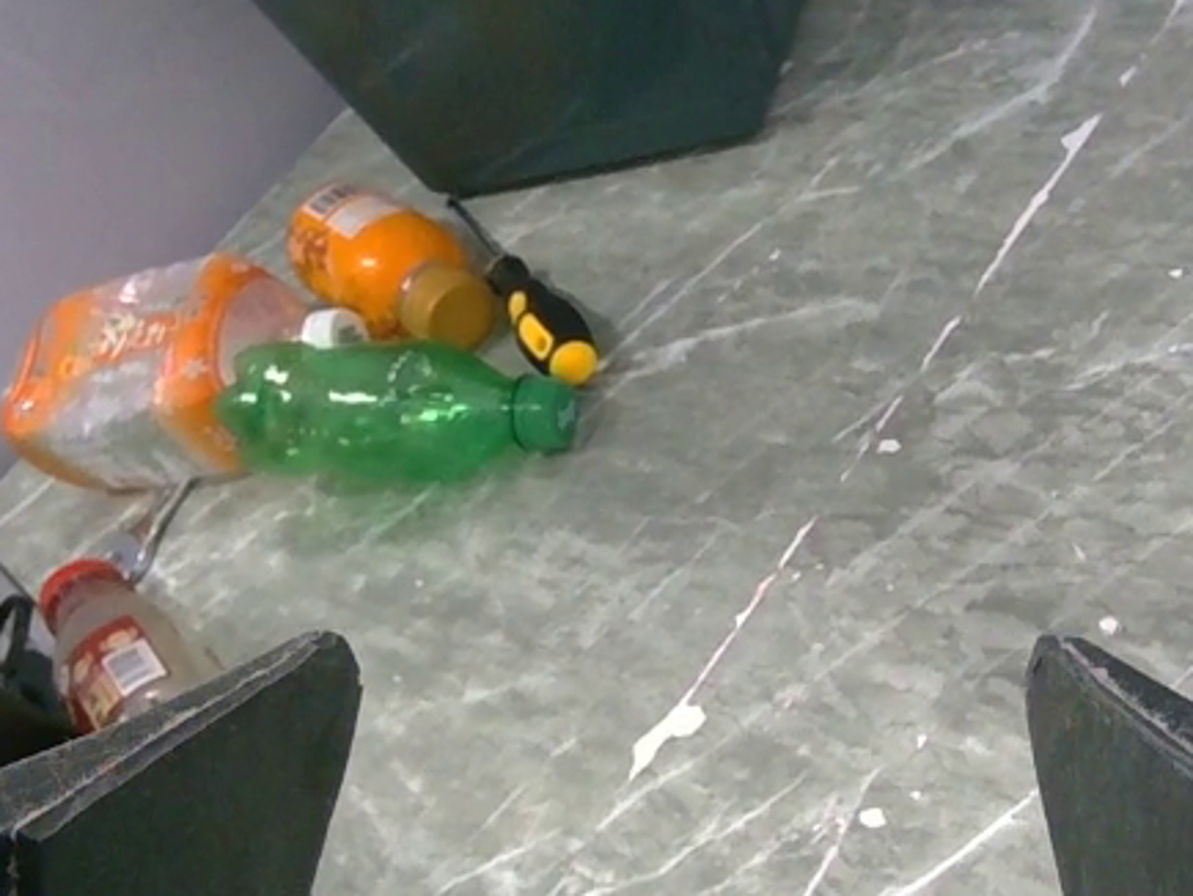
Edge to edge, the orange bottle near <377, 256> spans 6 cm.
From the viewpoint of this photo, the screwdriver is 52 cm away.
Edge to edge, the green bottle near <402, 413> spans 6 cm.
